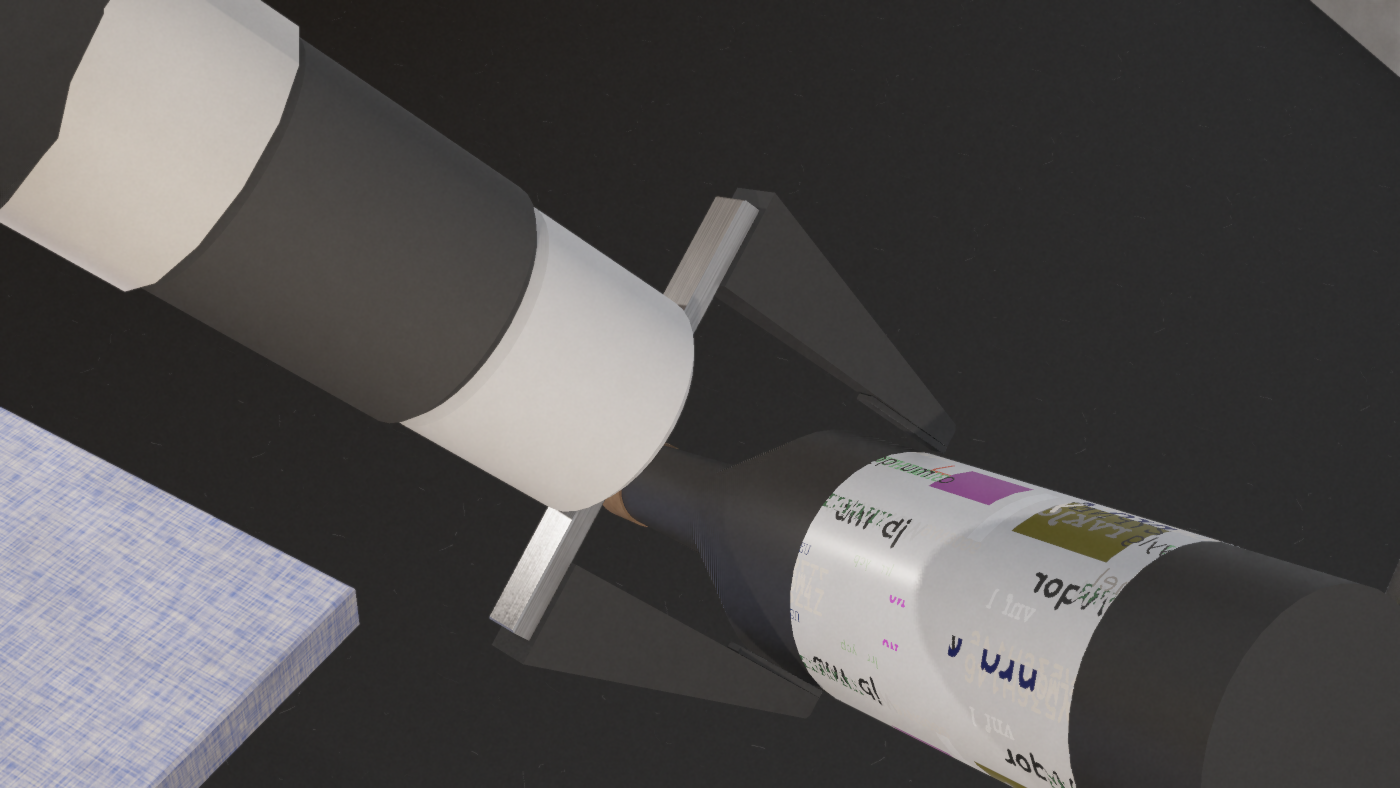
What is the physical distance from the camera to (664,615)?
1.606 feet

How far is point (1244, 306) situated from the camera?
2.363m

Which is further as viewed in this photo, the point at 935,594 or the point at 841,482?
the point at 841,482

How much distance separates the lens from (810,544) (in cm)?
51.6

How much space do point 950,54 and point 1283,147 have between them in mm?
499

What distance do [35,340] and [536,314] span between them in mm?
1943

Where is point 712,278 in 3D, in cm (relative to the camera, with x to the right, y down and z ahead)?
(0.3, -3.0, 48.0)

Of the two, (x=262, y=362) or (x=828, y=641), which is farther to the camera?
(x=262, y=362)

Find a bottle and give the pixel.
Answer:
(1036,621)

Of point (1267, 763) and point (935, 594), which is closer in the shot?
point (1267, 763)

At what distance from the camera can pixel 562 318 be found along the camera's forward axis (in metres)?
0.432

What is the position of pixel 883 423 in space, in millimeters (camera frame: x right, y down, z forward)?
(213, 34, 2173)

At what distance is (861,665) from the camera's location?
0.496m

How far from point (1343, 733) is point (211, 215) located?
10.70 inches

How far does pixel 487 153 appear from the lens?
2541 mm

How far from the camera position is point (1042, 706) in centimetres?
43.6

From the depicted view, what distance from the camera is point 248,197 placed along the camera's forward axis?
1.262ft

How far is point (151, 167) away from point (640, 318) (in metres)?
0.125
